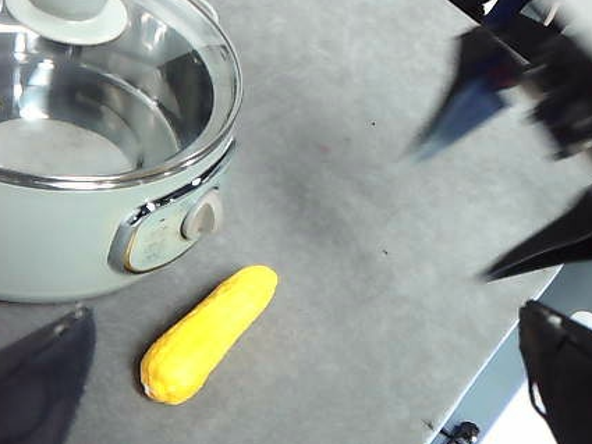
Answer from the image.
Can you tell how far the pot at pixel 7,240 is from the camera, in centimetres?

35.9 centimetres

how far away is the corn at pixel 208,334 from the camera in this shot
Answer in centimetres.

42.9 centimetres

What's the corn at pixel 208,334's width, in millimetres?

37 millimetres

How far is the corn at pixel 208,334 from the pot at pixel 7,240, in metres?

0.142 metres

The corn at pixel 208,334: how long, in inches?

5.1 inches

